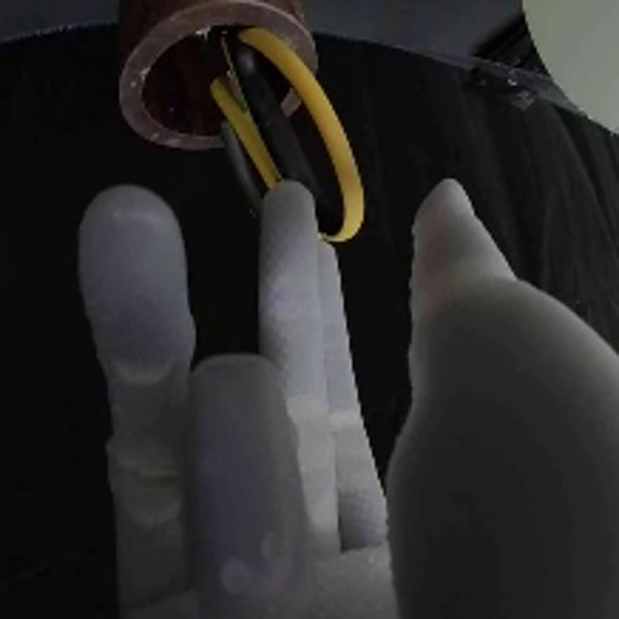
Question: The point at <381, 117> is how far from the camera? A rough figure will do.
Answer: 66 cm.

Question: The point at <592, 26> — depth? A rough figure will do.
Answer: 13 cm.

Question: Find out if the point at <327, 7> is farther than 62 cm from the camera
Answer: No.

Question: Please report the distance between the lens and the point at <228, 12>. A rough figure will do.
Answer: 14 cm.

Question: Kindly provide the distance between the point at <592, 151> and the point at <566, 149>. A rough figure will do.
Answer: 25 cm.

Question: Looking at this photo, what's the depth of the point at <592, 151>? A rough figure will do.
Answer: 111 cm.

